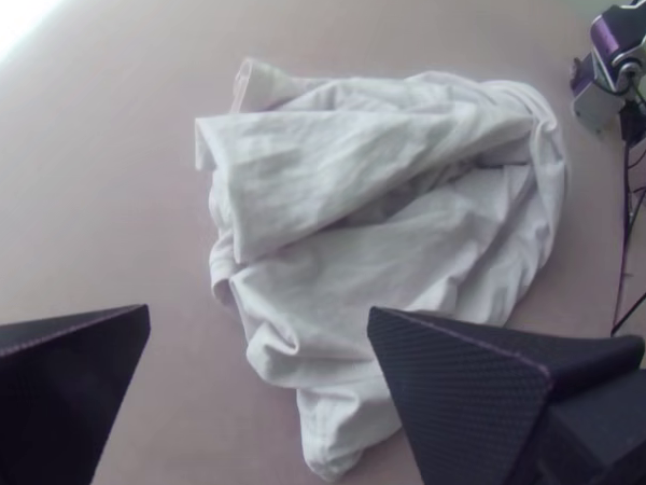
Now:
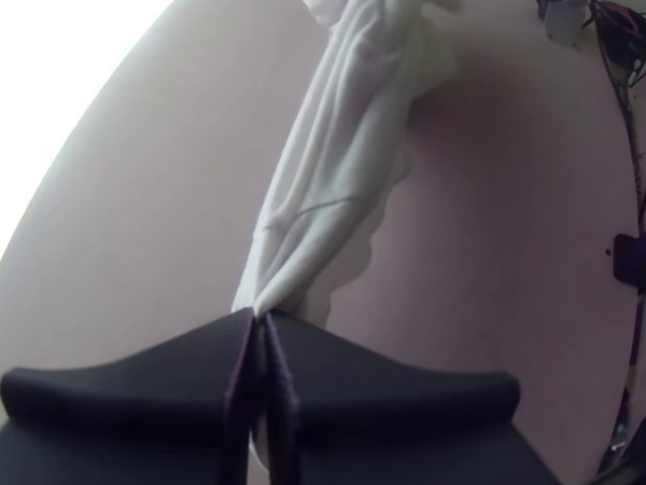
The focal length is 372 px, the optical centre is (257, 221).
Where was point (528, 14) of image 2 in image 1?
[562, 80]
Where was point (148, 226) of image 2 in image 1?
[56, 231]
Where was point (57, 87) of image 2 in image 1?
out of view
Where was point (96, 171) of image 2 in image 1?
[7, 133]
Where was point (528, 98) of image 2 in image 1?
hidden
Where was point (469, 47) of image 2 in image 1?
hidden
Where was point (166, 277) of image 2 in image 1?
[71, 309]
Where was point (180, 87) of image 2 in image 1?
[133, 43]
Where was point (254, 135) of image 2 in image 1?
hidden
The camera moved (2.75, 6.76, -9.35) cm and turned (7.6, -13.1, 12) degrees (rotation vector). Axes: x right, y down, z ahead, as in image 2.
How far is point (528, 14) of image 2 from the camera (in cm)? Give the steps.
Same point in image 1: (562, 80)
Lens distortion: too large to triangulate
Estimated depth ~ 36.1 cm
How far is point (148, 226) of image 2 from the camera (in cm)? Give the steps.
Same point in image 1: (56, 231)
Lens distortion: too large to triangulate
Estimated depth ~ 39.1 cm
